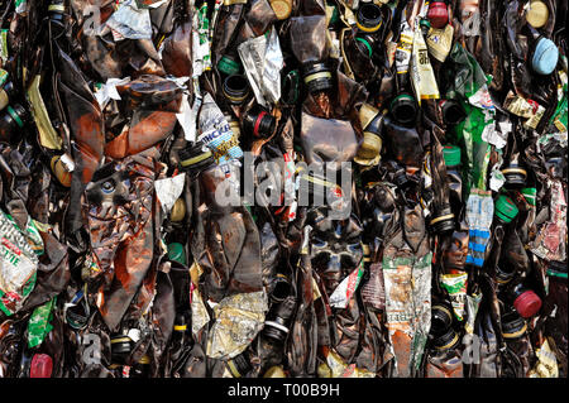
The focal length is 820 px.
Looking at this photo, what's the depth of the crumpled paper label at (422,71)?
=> It's about 90.1 cm away.
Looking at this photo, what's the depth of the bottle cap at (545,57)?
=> It's about 92.4 cm away.
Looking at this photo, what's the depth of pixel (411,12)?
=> It's about 89.8 cm away.
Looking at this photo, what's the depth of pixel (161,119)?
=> It's about 84.2 cm away.
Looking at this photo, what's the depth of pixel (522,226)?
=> It's about 94.2 cm away.
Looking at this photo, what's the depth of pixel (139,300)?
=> It's about 85.0 cm away.
